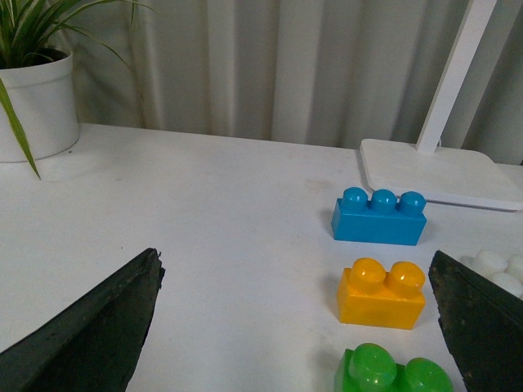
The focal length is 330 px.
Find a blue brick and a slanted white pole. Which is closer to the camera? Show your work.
Blue brick: pixel (382, 220), depth ≈ 36.1 cm
Slanted white pole: pixel (429, 142), depth ≈ 54.4 cm
Compare the depths: 36.1 < 54.4
Closer to the camera: blue brick
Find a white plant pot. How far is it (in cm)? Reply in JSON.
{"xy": [38, 89], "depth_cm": 44.0}
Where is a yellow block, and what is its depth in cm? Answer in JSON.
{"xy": [377, 297], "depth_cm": 26.6}
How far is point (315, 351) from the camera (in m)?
0.265
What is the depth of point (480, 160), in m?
0.543
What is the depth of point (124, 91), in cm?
67.8
